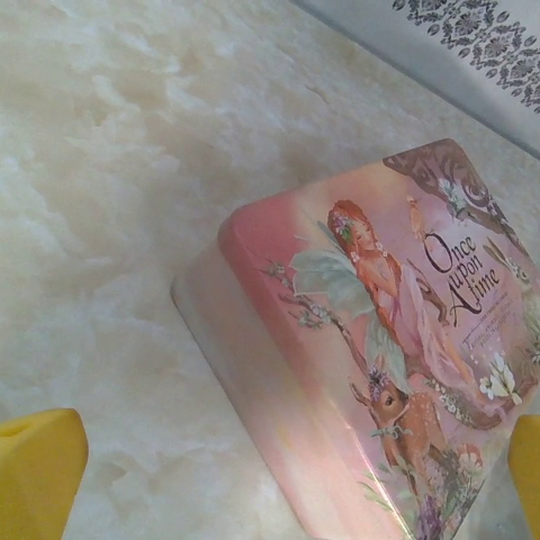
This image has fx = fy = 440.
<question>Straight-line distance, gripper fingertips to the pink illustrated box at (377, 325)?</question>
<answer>13.4 cm</answer>
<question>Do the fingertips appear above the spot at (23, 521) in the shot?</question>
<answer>yes</answer>
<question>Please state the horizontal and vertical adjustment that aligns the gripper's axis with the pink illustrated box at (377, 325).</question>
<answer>right by 4.0 cm; down by 4.9 cm</answer>
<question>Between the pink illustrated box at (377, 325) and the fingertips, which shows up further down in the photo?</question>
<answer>the fingertips</answer>
